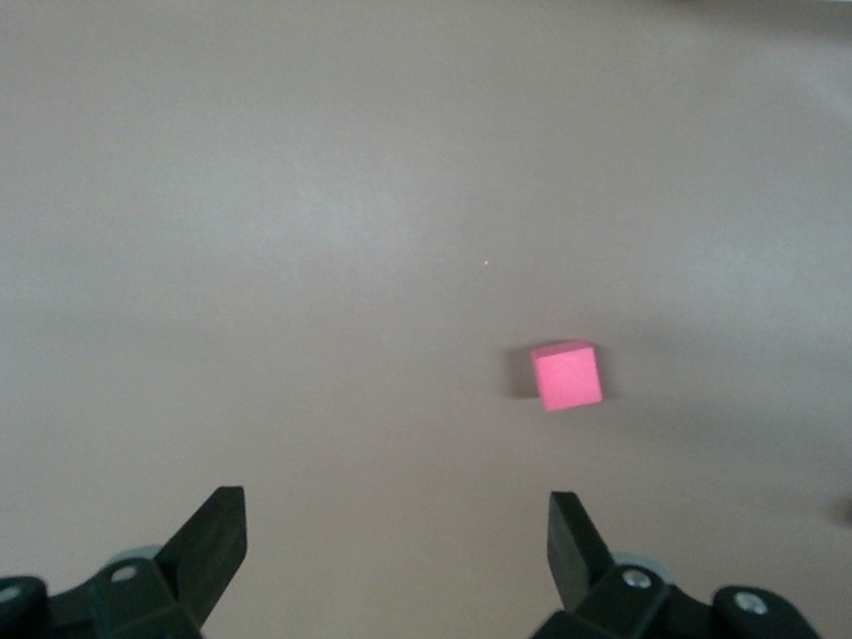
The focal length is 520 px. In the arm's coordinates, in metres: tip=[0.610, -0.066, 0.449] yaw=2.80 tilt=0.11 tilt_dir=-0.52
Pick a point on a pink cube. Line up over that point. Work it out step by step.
Pink cube: pixel (566, 366)
Spot straight below the gripper: (461, 350)
Error right in the picture ≈ 0.112 m
Error up in the picture ≈ -0.011 m
Picture right, in the arm's axes = (cos(yaw), sin(yaw)) = (cos(2.80), sin(2.80)) = (-0.942, 0.335)
Picture up, in the arm's axes = (-sin(yaw), cos(yaw)) = (-0.335, -0.942)
Move = error right · picture right + error up · picture up = 0.112 · (-0.942, 0.335) + (-0.011) · (-0.335, -0.942) = (-0.102, 0.048) m
Goal = tip + move = (0.610, -0.066) + (-0.102, 0.048) = (0.508, -0.018) m
Distance to move = √((-0.102)² + 0.048²) = 0.113 m
Lined up to begin with (within 0.02 m)? 0.113 ≥ 0.02, so no
